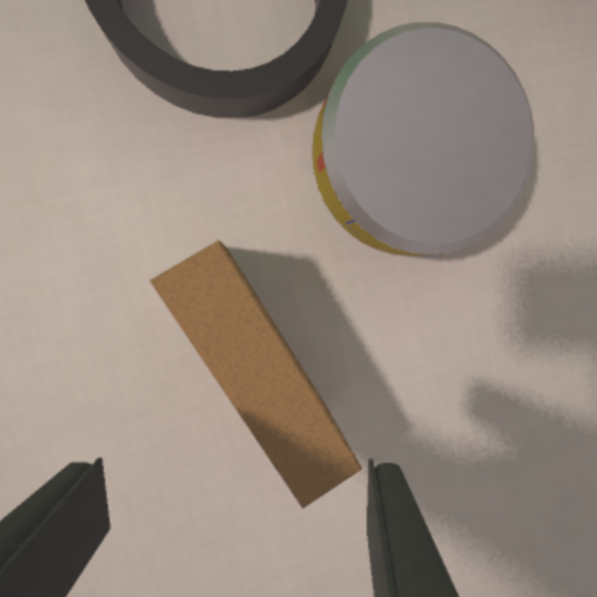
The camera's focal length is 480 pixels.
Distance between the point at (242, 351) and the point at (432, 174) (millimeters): 97
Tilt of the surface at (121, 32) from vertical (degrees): 90
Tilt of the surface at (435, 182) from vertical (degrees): 90
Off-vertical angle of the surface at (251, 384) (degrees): 90
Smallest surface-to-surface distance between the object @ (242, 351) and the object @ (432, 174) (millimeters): 44
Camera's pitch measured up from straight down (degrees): 8
